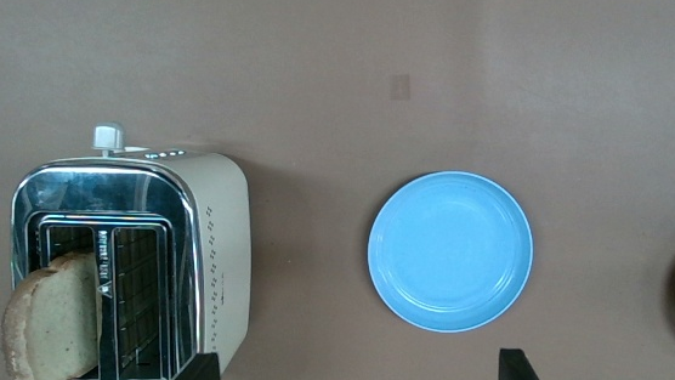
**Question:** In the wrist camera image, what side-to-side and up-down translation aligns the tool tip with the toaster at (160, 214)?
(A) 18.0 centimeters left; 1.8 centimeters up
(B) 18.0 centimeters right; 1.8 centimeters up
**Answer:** (A) 18.0 centimeters left; 1.8 centimeters up

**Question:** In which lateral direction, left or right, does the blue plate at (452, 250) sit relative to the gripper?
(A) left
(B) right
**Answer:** (B) right

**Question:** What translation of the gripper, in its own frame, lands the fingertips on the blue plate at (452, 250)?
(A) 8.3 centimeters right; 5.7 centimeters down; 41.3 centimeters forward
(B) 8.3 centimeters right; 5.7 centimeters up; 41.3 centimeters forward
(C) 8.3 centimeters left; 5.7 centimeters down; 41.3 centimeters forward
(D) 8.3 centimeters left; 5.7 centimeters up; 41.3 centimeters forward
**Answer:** (A) 8.3 centimeters right; 5.7 centimeters down; 41.3 centimeters forward

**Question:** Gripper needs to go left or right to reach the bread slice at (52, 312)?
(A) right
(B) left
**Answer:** (B) left

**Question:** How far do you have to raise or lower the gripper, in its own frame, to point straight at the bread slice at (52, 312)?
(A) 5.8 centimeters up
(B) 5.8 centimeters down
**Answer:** (B) 5.8 centimeters down

